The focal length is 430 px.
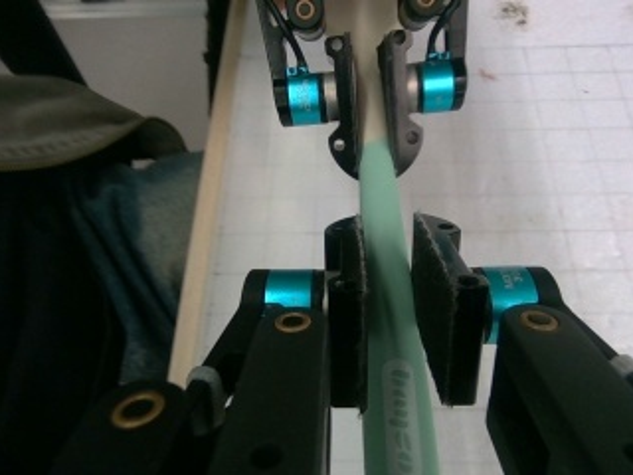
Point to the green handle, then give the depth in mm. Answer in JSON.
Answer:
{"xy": [380, 194], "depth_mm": 100}

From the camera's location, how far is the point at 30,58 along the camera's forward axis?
0.379m

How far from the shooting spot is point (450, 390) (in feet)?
0.250

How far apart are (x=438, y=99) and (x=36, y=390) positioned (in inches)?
10.13

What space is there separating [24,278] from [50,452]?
100 millimetres

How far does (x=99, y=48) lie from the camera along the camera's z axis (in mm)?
1259

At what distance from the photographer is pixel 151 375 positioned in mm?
277

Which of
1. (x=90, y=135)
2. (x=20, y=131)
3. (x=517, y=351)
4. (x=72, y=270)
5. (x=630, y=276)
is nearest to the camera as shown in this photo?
(x=517, y=351)

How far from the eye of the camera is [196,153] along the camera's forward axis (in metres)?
0.381

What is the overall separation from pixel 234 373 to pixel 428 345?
3.6cm

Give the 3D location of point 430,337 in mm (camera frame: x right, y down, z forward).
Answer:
(22, 19, 81)

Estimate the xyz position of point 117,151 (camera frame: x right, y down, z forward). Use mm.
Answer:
(-170, -74, 381)

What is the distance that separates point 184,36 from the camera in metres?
1.233

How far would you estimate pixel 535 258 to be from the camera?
0.192 metres

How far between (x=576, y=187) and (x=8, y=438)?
0.320m

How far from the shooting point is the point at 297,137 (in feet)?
0.775

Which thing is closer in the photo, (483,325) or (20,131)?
(483,325)

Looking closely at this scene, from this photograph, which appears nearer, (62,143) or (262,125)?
(262,125)
